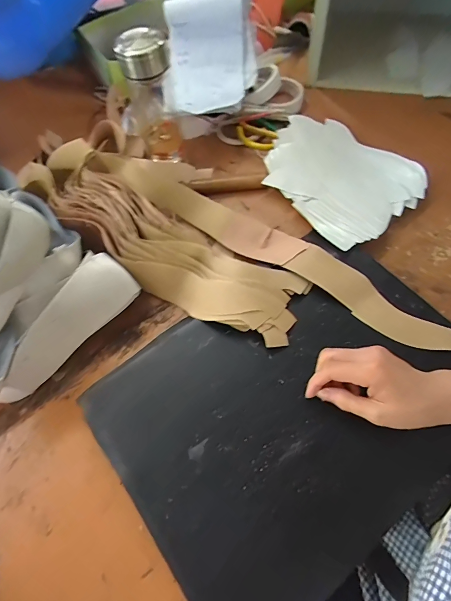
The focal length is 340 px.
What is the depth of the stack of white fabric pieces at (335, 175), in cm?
55.2
